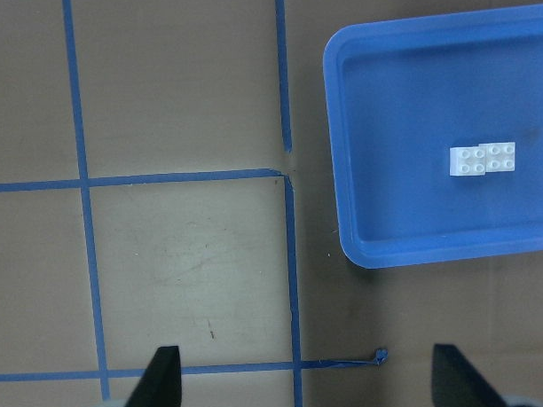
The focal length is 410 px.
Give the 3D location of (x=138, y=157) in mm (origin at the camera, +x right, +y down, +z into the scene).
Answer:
(-156, -54, 485)

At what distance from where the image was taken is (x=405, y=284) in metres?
0.496

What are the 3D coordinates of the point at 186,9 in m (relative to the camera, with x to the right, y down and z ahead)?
(-0.096, -0.220, 0.465)

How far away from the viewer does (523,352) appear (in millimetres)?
503

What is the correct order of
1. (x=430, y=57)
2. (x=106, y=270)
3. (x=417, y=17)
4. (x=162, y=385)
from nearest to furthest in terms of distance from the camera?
(x=162, y=385), (x=417, y=17), (x=430, y=57), (x=106, y=270)

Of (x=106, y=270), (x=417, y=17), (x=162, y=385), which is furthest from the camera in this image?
(x=106, y=270)

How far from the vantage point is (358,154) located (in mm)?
478

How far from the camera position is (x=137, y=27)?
1.537 feet

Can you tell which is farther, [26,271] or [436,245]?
[26,271]

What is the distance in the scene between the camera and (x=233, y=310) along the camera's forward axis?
50.4cm

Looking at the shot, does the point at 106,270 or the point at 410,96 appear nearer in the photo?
the point at 410,96

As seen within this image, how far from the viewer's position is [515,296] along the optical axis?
1.625ft

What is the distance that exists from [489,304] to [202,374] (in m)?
0.362

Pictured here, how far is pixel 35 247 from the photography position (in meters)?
0.499

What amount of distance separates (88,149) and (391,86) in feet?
1.180

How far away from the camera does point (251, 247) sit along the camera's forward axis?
0.495 meters

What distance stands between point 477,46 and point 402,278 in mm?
282

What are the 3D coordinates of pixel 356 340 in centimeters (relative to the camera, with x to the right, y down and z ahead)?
(10.4, 16.9, 50.6)

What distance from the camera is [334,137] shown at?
44.7cm

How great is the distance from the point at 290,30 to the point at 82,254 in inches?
14.15

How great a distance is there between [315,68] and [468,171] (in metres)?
0.207

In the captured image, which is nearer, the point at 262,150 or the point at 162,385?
the point at 162,385

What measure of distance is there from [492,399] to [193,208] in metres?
0.412
